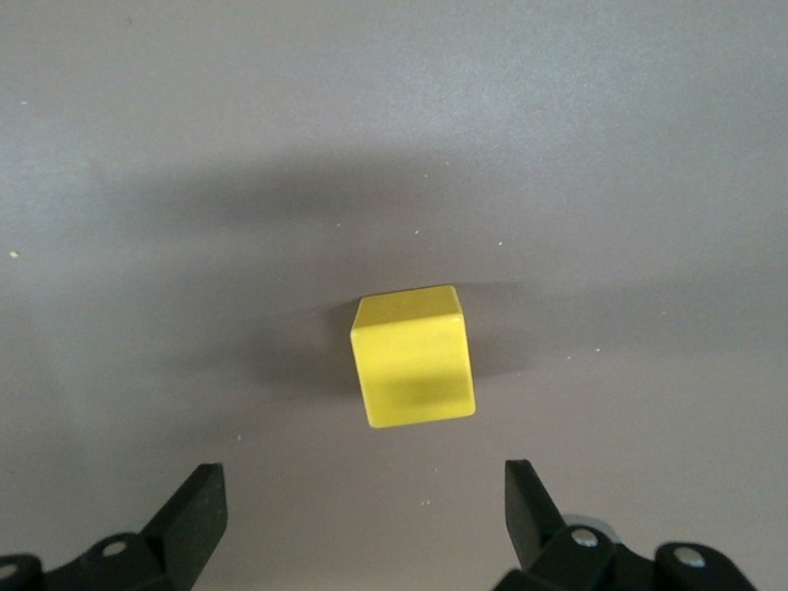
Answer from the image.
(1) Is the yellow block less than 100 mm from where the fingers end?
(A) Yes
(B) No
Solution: A
